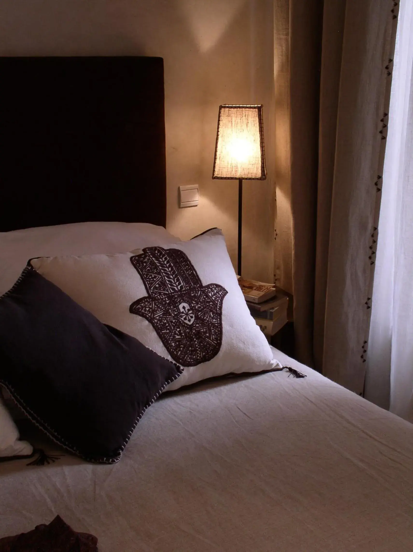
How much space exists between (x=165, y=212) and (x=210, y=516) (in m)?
1.34

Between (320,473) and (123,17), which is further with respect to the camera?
(123,17)

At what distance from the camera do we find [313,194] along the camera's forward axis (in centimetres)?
202

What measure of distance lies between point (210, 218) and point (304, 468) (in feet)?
4.55

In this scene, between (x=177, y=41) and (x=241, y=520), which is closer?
(x=241, y=520)

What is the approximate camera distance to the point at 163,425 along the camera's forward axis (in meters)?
1.25

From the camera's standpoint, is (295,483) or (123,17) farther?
(123,17)

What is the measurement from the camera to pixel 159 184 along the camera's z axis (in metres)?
2.02

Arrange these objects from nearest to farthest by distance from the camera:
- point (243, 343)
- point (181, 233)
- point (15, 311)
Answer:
1. point (15, 311)
2. point (243, 343)
3. point (181, 233)

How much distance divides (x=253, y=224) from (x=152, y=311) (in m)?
1.15

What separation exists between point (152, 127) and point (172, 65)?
0.29m

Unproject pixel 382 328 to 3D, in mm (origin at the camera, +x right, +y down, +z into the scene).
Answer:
(671, 200, 1956)

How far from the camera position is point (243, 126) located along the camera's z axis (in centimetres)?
197

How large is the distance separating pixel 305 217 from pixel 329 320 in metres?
0.42

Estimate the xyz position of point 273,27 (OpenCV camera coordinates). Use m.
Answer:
(0.29, -1.06, 2.19)

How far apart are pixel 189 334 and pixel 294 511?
53cm

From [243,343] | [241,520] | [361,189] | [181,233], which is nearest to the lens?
[241,520]

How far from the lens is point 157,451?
45.7 inches

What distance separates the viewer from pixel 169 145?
2.12m

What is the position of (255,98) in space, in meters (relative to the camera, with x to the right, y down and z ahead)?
(0.22, -0.78, 2.26)

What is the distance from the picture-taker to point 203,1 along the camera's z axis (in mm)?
2045

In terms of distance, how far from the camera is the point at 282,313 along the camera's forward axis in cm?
203

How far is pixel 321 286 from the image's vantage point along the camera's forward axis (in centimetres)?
201
